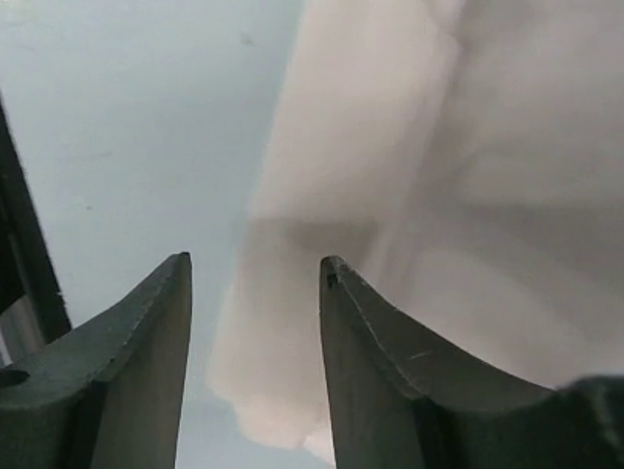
[request] Please verify whether the lens is less than 6.7 cm from the spot at 486,5. True or false?
[reply] False
[request] Quick one: the spot at 181,284 or the spot at 208,392, which is farther out from the camera?
[reply] The spot at 208,392
[request] Find the depth of the spot at 582,390. In cm, please.
[reply] 3.7 cm
[request] What's the z-distance of the spot at 84,313 from the camera? In cm, please.
[reply] 21.0 cm
[request] From this vantage point, how far off is the spot at 245,285? In cm, please.
[reply] 18.8 cm
[request] How far does the camera sit from the spot at 99,33? In cm, please.
[reply] 16.3 cm
